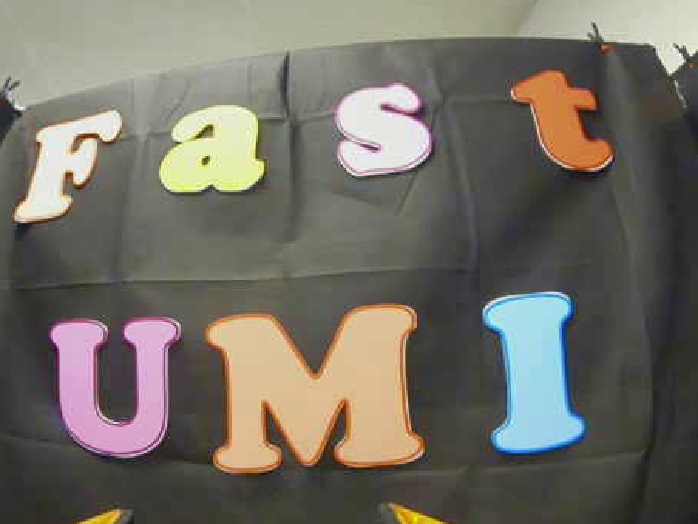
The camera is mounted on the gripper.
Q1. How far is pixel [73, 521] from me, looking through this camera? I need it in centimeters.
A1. About 77.2 centimeters.

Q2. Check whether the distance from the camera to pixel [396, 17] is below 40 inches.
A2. No

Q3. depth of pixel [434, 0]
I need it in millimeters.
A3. It's roughly 2104 millimeters from the lens.

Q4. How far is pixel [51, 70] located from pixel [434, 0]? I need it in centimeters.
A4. About 198.7 centimeters apart.

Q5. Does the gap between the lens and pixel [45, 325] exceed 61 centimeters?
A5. Yes

